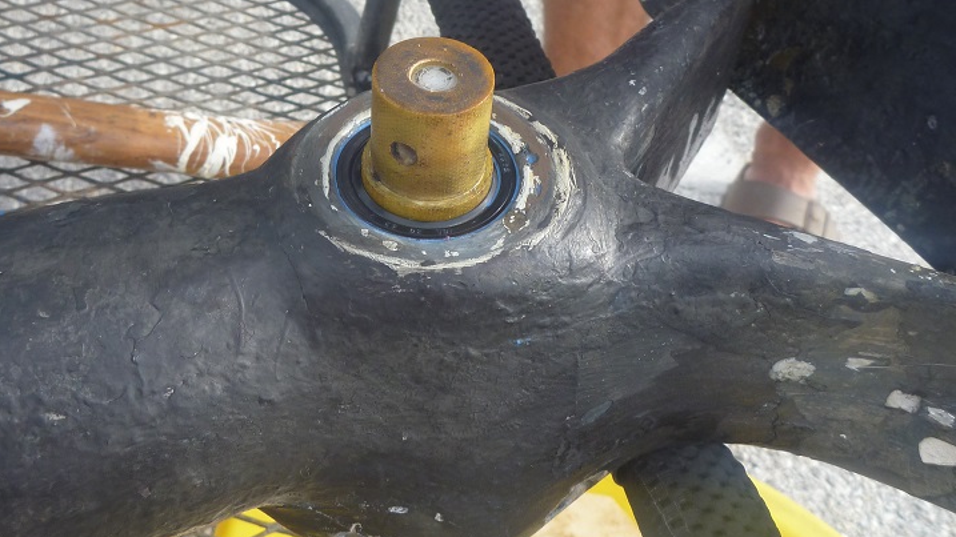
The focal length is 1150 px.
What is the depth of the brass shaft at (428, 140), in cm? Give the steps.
Edge pixels: (428, 37), (428, 222)
Actual size ≈ 4.5 cm
Size in pixels = 222 - 37 = 185 px
Depth = focal length * actual size / size in pixels = 1150 * 4.5 / 185 = 28.0 cm
